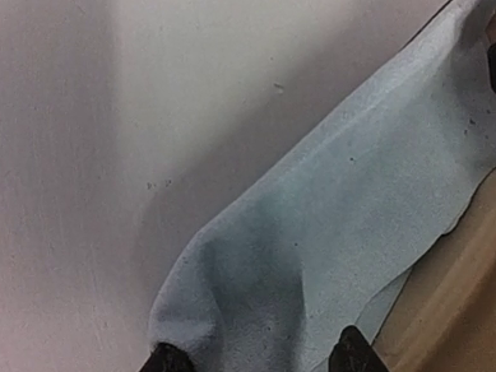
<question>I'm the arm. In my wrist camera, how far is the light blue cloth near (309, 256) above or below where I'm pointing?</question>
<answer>up: 9 mm</answer>
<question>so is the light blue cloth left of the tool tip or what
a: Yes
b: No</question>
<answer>b</answer>
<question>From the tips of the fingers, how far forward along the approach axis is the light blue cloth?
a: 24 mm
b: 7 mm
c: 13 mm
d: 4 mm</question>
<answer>a</answer>
